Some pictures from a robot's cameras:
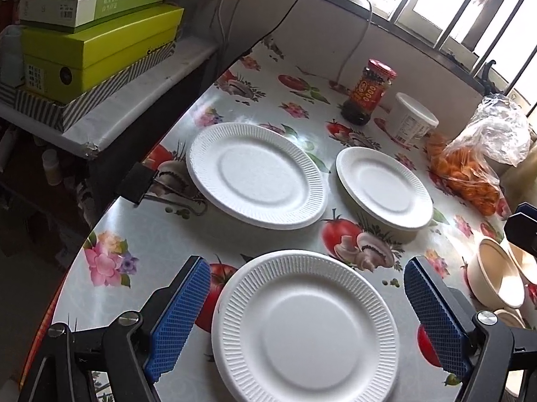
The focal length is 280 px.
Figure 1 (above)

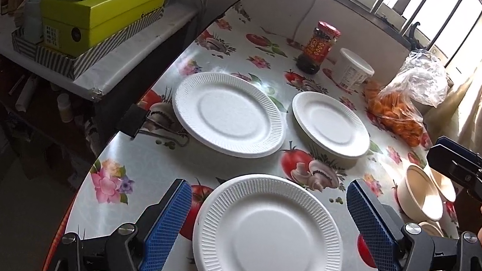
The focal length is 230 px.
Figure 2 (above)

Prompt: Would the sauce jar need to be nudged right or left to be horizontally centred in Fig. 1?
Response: left

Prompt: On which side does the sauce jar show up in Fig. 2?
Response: right

